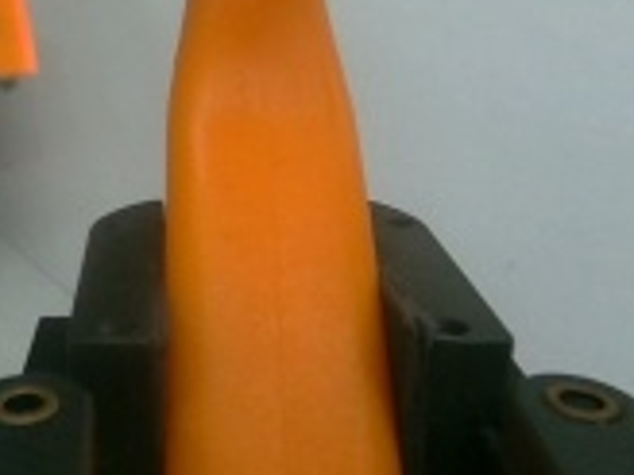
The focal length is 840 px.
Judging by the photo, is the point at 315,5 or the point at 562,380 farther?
the point at 315,5

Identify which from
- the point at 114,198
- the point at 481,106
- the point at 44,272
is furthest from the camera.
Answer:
the point at 481,106

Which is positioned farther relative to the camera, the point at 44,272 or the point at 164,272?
the point at 44,272

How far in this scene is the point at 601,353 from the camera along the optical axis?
0.255 meters

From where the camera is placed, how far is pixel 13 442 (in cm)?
6.3

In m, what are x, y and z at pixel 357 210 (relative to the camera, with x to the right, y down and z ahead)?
(0.004, -0.003, 0.094)

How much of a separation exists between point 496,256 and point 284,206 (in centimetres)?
19.9

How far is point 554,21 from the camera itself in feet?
1.212

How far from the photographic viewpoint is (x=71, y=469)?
0.061 meters

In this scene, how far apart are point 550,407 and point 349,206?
0.030m

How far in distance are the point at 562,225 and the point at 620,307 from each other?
0.035 m

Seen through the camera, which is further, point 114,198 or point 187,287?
point 114,198

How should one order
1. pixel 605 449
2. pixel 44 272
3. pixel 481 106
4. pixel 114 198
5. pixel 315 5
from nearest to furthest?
1. pixel 605 449
2. pixel 315 5
3. pixel 44 272
4. pixel 114 198
5. pixel 481 106

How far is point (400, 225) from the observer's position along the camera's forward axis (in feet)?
0.337

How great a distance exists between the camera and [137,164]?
0.315 meters

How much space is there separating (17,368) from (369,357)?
0.192m

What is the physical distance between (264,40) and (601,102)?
0.253 metres

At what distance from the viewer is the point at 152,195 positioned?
0.997 ft

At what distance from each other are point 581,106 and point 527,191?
0.170 feet

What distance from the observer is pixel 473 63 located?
1.156 ft

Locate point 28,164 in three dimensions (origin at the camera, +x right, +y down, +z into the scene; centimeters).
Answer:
(-11.3, -2.9, 31.7)

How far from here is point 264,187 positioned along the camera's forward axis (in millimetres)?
93

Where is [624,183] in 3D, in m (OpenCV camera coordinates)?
(0.101, -0.018, 0.303)
